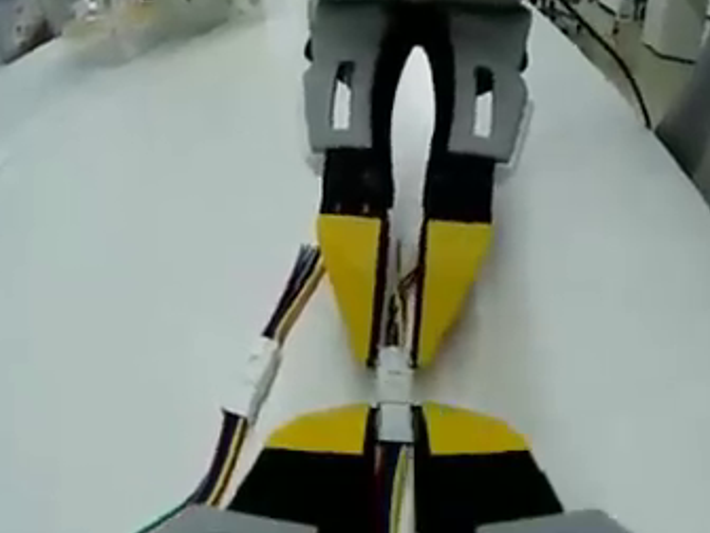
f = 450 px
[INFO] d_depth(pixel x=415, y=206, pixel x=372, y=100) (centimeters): 8.8
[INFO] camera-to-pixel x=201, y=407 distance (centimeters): 16.1
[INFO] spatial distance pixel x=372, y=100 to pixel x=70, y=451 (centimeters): 18.5
